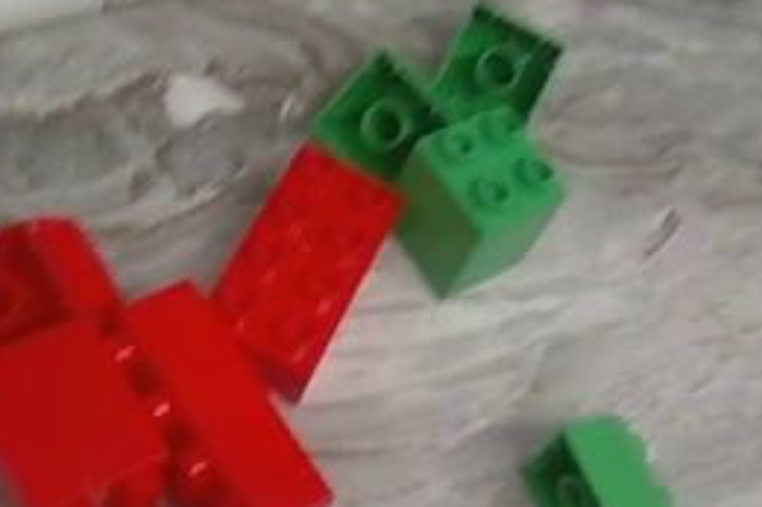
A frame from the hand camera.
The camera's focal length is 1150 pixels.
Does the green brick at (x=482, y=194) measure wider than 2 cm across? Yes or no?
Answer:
Yes
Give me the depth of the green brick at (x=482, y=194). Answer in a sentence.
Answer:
From the viewpoint of this photo, the green brick at (x=482, y=194) is 29.9 cm away.
